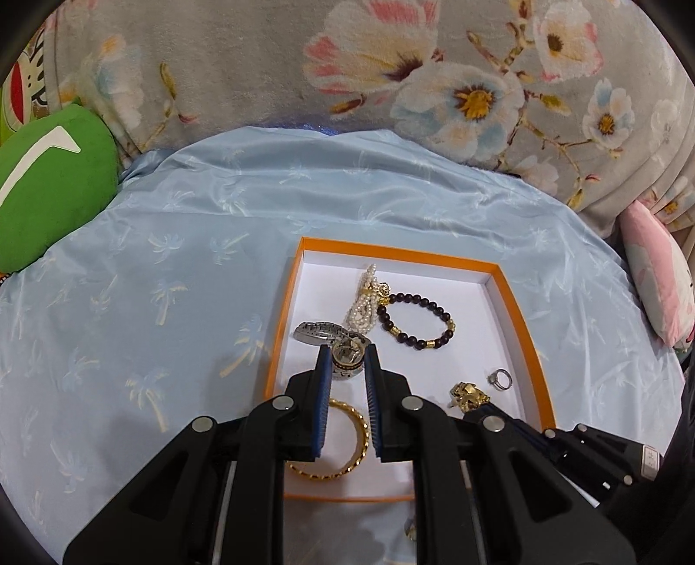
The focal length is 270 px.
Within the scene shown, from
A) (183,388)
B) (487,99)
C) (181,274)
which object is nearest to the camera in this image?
(183,388)

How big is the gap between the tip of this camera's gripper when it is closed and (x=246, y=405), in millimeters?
88

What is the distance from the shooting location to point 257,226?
292mm

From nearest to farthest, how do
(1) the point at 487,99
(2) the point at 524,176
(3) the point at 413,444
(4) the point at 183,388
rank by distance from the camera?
1. (3) the point at 413,444
2. (4) the point at 183,388
3. (1) the point at 487,99
4. (2) the point at 524,176

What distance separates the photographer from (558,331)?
0.757ft

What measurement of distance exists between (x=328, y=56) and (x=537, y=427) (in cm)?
47.5

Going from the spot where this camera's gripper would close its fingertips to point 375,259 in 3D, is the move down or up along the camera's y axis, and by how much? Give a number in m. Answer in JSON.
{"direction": "up", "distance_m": 0.057}

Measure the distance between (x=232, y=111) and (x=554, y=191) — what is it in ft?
2.081

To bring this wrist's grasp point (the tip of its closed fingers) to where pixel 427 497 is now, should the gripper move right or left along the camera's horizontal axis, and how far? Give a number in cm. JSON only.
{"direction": "right", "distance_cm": 1.8}

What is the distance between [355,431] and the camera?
0.156m

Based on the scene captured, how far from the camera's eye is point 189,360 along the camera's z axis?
172 millimetres

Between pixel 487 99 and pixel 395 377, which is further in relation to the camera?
pixel 487 99

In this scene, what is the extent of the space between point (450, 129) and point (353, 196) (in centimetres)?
21.5

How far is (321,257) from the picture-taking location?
254 mm

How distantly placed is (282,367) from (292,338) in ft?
0.091

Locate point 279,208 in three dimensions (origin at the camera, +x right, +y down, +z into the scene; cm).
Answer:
(-8.5, -9.2, 31.6)

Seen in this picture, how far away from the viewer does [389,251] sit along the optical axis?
0.817 ft

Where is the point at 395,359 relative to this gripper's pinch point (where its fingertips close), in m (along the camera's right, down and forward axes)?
(0.038, 0.025, 0.070)

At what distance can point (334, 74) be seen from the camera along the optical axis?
292mm

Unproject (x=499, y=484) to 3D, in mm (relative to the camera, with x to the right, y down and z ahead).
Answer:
(36, 48, 42)

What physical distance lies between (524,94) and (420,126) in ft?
0.645

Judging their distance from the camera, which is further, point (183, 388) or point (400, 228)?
point (400, 228)

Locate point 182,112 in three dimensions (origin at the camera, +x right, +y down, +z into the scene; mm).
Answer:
(-265, -273, 304)

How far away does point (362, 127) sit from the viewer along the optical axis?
0.370m

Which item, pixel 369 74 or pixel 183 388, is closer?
pixel 183 388

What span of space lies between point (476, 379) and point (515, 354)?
0.050 metres

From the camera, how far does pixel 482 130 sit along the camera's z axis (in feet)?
1.153
